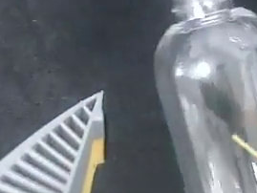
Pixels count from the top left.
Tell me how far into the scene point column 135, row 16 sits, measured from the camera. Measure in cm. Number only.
16.6

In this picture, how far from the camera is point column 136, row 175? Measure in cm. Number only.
17.2

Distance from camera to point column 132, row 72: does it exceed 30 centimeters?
nope

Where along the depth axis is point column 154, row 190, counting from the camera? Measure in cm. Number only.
17.2

